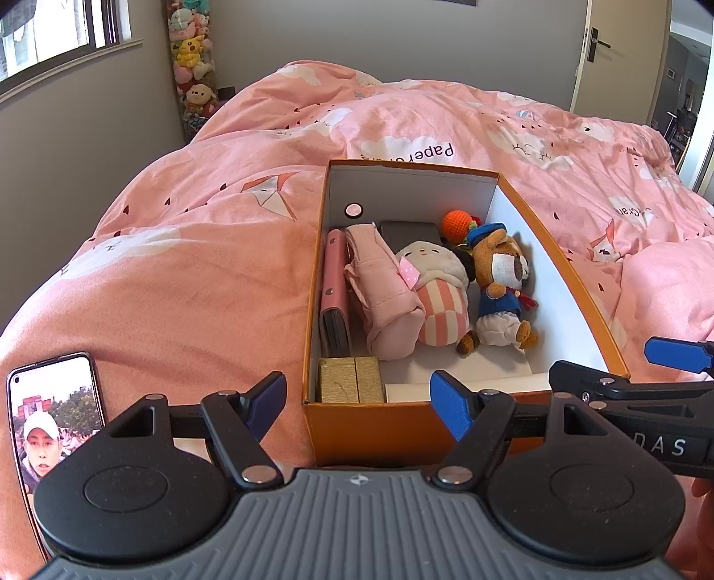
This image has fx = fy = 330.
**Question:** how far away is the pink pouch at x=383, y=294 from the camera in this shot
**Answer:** Close to 24.5 cm.

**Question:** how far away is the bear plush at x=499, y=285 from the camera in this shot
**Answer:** Close to 28.6 cm.

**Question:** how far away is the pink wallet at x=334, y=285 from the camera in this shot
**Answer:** Close to 26.2 cm.

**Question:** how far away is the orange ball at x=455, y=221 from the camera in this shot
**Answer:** Close to 38.1 cm.

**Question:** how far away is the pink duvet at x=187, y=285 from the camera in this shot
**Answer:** Close to 24.8 cm.

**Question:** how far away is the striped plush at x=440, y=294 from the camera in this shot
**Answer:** Close to 28.4 cm.

